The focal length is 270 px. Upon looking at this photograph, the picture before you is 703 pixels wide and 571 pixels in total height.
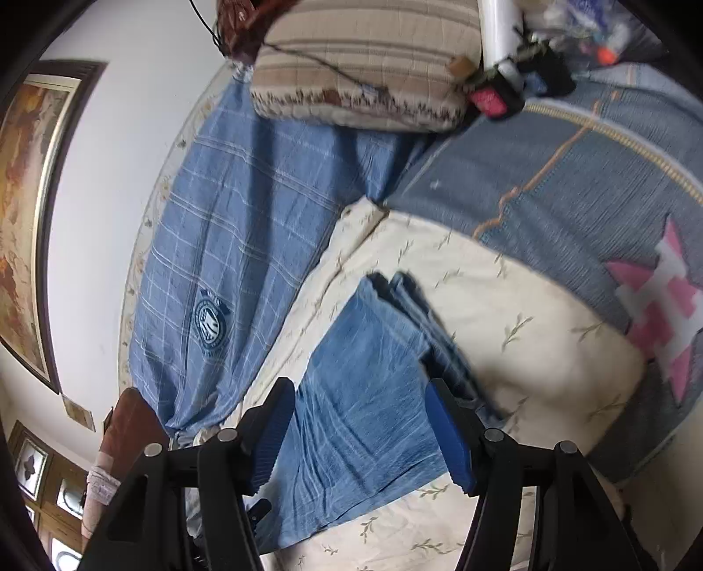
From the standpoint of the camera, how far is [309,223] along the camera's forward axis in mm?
467

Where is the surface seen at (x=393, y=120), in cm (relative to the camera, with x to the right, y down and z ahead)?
(4.7, -24.4, 28.3)

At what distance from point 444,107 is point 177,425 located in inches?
40.47

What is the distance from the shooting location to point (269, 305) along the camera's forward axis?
0.533 metres

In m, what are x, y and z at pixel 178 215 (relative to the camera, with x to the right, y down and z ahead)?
(-0.425, -0.226, 0.512)

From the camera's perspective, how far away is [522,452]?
0.220 ft

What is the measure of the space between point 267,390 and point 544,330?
0.479 m

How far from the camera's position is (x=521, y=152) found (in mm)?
182

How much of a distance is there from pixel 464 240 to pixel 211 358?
62.2 centimetres

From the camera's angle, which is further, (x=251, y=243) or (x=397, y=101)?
(x=251, y=243)

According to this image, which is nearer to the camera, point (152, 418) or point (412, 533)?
point (412, 533)

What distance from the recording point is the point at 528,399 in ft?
0.391

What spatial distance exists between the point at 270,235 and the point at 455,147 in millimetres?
372

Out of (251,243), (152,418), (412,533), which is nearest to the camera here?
(412,533)

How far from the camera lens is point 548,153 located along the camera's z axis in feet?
0.508

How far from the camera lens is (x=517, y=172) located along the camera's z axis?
17.8 centimetres

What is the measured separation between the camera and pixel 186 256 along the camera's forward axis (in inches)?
21.35
